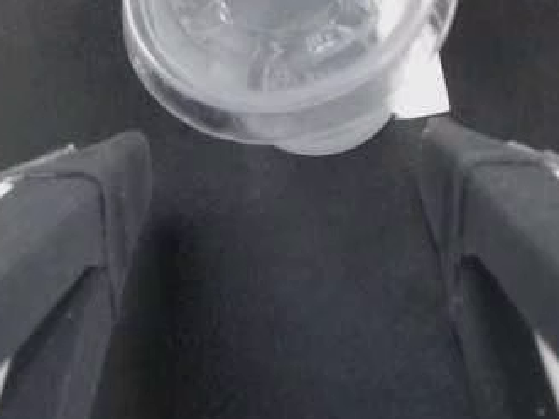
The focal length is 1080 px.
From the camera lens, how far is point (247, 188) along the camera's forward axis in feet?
0.54

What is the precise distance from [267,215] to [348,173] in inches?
0.54

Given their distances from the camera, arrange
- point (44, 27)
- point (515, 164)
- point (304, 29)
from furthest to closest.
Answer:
point (44, 27) > point (304, 29) > point (515, 164)

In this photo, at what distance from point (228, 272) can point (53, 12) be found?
2.30 inches

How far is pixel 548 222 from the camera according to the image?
3.42 inches

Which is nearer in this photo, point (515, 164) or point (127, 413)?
point (515, 164)

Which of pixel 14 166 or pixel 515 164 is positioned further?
pixel 14 166

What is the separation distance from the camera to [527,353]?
100 mm

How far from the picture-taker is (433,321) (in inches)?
6.00

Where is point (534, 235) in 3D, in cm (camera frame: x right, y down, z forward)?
(2.0, 0.2, 8.4)

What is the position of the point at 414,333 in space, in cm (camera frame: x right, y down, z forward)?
(1.9, 1.7, 15.2)

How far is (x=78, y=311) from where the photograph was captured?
0.10 meters

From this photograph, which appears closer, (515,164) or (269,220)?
(515,164)

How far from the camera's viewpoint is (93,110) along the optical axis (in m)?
0.17

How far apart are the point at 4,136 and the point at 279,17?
5.9cm

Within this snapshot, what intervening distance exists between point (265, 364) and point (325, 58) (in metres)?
0.04

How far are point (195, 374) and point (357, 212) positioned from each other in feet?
0.11

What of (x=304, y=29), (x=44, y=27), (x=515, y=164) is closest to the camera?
(x=515, y=164)

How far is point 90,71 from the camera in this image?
0.18 meters

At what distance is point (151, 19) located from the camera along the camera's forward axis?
0.14 meters

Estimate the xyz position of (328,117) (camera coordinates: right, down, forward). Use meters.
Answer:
(0.006, -0.012, 0.141)

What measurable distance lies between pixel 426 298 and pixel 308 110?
0.03 meters

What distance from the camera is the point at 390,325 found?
153mm
